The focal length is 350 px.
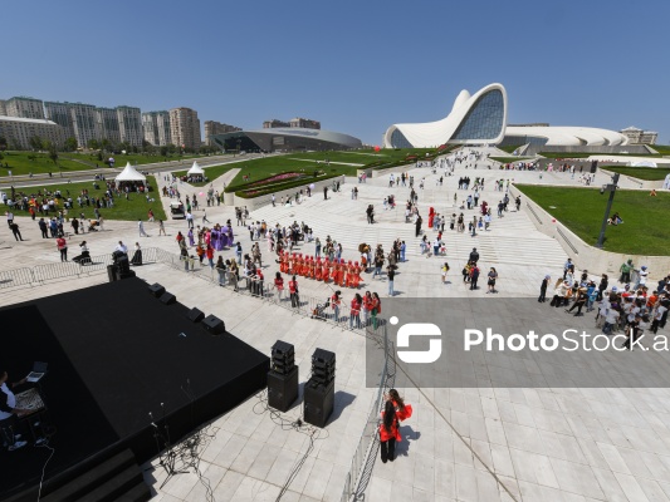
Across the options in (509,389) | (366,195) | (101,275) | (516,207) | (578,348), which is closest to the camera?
(509,389)

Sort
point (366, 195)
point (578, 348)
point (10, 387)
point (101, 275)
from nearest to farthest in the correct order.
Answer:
point (10, 387) < point (578, 348) < point (101, 275) < point (366, 195)

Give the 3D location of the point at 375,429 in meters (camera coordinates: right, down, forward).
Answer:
(0.90, 4.05, 7.91)

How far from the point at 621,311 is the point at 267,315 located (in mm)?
12972

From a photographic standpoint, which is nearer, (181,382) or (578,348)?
(181,382)

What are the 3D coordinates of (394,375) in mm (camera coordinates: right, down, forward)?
(1649, 3509, 9826)

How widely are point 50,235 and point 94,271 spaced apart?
422 inches

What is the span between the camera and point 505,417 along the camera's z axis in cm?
841

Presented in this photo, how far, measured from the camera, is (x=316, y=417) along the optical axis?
7844 mm

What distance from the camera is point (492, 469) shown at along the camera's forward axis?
7.00m

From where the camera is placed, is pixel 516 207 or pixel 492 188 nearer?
pixel 516 207

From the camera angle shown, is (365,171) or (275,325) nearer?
(275,325)

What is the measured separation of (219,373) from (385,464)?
424cm

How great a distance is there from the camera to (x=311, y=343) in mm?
11415

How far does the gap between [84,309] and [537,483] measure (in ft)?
41.7

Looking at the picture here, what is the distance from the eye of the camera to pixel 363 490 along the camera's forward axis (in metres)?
6.51

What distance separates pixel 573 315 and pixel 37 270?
2397cm

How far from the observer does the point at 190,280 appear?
16.6m

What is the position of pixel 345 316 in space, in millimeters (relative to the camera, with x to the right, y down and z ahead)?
(370, 2504, 13288)

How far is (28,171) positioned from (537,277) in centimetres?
8218

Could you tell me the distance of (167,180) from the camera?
54.2 m

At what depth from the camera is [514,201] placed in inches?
1280

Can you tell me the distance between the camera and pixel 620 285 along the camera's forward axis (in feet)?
57.2
